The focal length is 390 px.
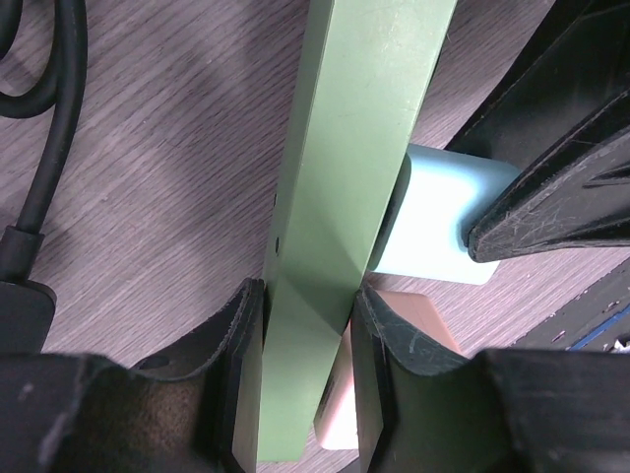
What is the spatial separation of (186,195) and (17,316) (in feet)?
0.23

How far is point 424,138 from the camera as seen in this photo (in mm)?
183

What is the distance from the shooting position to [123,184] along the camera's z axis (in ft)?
0.48

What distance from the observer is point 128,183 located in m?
0.15

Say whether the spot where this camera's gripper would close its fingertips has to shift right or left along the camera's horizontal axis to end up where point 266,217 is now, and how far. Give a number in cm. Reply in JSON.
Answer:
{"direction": "left", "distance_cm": 1.9}

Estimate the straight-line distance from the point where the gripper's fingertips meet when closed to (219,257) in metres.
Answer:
0.05

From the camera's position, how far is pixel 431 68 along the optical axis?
0.09m

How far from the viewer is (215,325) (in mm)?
95

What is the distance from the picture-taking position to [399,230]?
4.70 inches

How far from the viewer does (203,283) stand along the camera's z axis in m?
0.18

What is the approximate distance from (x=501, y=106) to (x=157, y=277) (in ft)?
0.49

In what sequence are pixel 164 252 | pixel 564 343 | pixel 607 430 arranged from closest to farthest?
pixel 607 430 < pixel 164 252 < pixel 564 343

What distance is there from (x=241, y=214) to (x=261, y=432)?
90mm

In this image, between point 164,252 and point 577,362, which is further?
point 164,252

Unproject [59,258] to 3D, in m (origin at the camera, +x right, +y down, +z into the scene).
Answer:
(-0.102, 0.008, 0.152)

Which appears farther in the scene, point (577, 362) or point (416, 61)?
point (416, 61)

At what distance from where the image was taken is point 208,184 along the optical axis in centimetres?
15.9

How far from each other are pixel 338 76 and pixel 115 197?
0.10 metres

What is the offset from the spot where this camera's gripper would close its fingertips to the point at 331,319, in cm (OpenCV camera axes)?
(0.9, 0.9, -1.7)

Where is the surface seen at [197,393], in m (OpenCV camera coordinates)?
(-0.017, 0.022, 0.055)

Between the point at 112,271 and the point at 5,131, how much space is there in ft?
0.21

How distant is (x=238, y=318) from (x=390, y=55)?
0.244 feet

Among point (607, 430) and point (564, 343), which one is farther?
point (564, 343)

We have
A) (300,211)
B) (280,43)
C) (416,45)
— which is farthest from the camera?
(280,43)

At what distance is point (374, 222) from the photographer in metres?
0.11

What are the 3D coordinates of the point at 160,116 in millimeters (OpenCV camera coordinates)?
(-57, -45, 141)

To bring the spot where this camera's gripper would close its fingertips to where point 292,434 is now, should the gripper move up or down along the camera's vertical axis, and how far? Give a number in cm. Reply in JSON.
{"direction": "down", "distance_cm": 6.2}
